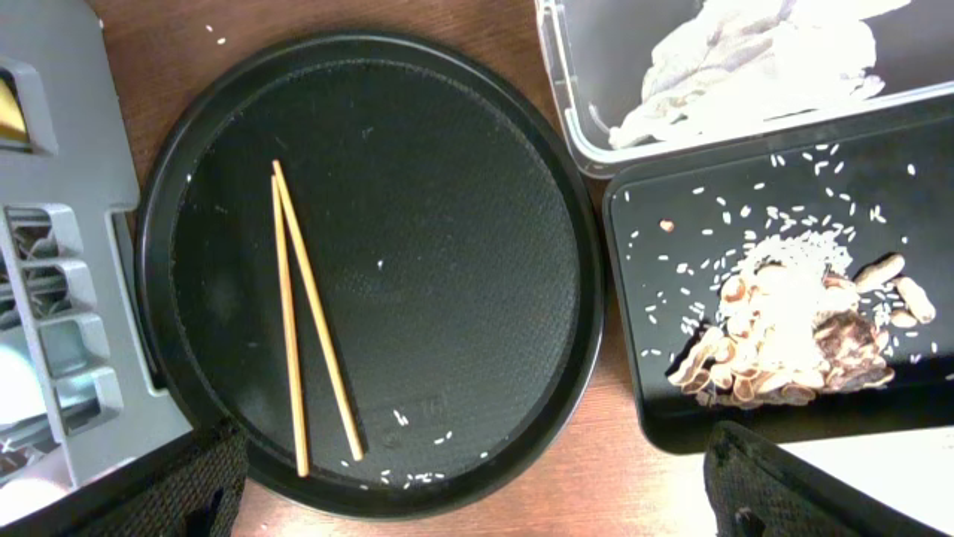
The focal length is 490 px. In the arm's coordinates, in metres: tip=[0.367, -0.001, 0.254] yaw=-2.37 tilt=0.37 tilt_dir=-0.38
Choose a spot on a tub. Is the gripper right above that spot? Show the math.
Tub: pixel (574, 90)
Spot straight below the gripper: (531, 283)
Offset right in the picture ≈ 0.028 m
Offset up in the picture ≈ 0.133 m
Picture right, in the arm's axes = (cos(yaw), sin(yaw)) = (cos(-2.37), sin(-2.37)) = (-0.717, -0.697)
Picture up, in the arm's axes = (-sin(yaw), cos(yaw)) = (0.697, -0.717)
Move = offset right × picture right + offset up × picture up = 0.028 × (-0.717, -0.697) + 0.133 × (0.697, -0.717) = (0.073, -0.115) m
Goal = tip + move = (0.367, -0.001) + (0.073, -0.115) = (0.440, -0.116) m
Distance to move = √(0.073² + (-0.115)²) = 0.136 m
Lined up (within 0.02 m)? 0.136 ≥ 0.02, so no
